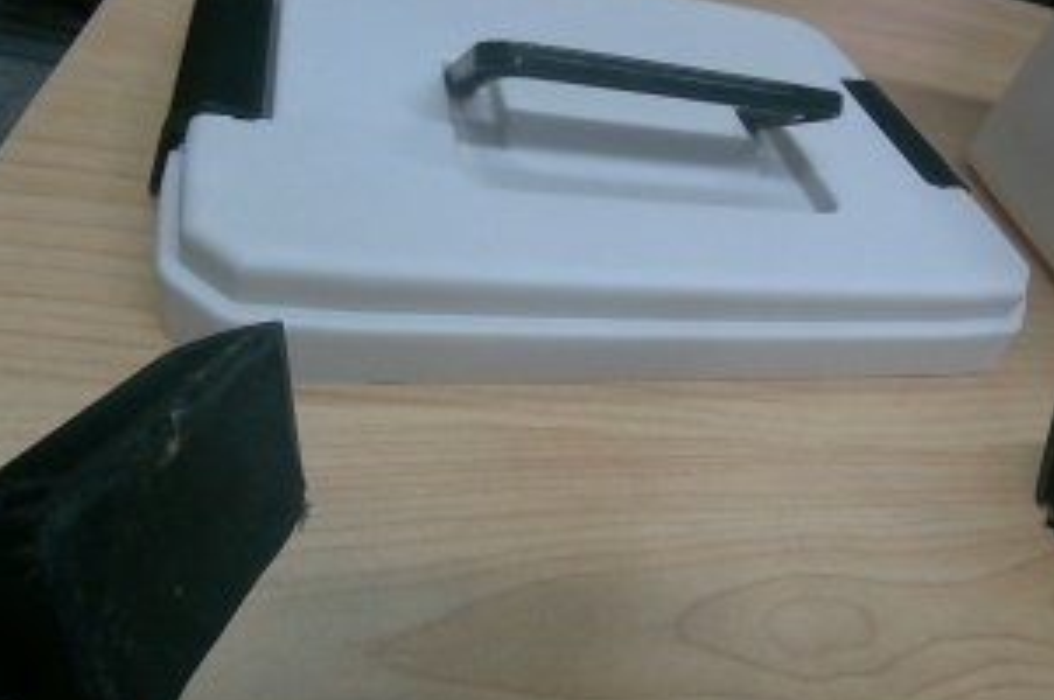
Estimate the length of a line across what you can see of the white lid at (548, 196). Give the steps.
Actual span ~ 23.2 cm
Edges: (167, 127), (1029, 284)
Span in the image = sqrt((1029 - 167)**2 + (284 - 127)**2) = 876 px
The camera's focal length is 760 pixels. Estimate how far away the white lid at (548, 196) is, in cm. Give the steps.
Depth = focal length * actual span / span in the image = 760 * 23.2 / 876 = 20.1 cm
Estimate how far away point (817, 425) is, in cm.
19.9
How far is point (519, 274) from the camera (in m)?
0.168
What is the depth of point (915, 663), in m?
0.157
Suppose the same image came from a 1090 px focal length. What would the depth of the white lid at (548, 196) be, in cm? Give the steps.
Depth = focal length * actual span / span in the image = 1090 * 23.2 / 876 = 28.9 cm
